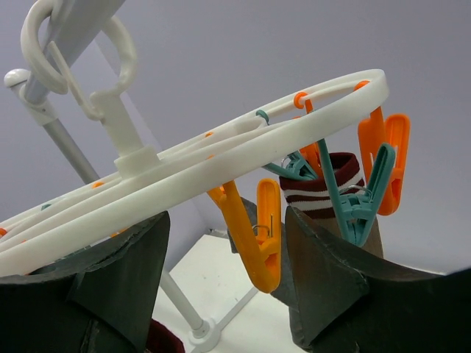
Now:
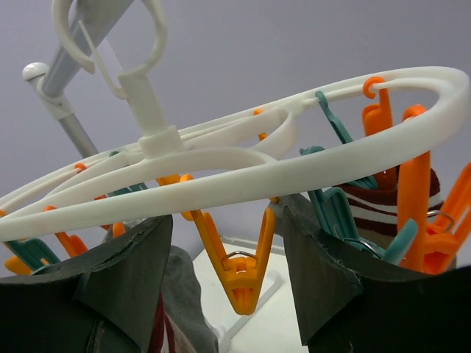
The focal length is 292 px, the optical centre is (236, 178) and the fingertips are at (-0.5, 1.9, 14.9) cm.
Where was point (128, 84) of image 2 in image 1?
[102, 103]
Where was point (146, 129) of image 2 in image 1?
[122, 148]
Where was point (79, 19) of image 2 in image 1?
[51, 39]
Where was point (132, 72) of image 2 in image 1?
[106, 92]
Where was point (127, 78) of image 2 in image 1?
[101, 97]
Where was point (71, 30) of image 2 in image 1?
[44, 50]
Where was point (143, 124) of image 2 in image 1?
[118, 144]
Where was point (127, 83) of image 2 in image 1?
[102, 102]
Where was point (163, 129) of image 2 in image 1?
[138, 147]
